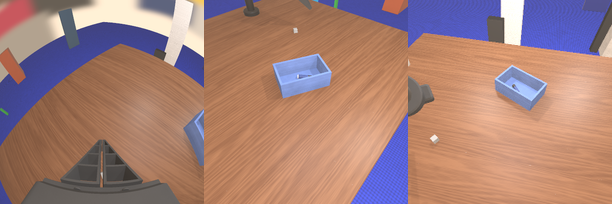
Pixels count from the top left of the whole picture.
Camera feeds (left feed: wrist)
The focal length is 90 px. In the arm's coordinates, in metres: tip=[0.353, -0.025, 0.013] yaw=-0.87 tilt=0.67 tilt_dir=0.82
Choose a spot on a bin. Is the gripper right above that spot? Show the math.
Bin: at (198, 138)
Where the gripper would land if it went straight down: (105, 148)
Offset right in the image ≈ 0.285 m
Offset up in the image ≈ -0.021 m (measured parallel to the ground, though from here the point appears above the landing spot)
Image right, in the arm's axes = (cos(yaw), sin(yaw)) = (cos(-0.87), sin(-0.87)) = (0.645, -0.764)
Image up, in the arm's axes = (-sin(yaw), cos(yaw)) = (0.764, 0.645)
Move = offset right * image right + offset up * image up = 0.285 * (0.645, -0.764) + (-0.021) * (0.764, 0.645) = (0.168, -0.231) m
Target = tip + move = (0.353, -0.025) + (0.168, -0.231) = (0.521, -0.256) m
Length of the move = sqrt(0.168^2 + (-0.231)^2) = 0.286 m
Lined up (within 0.02 m)? 0.286 >= 0.02, so no
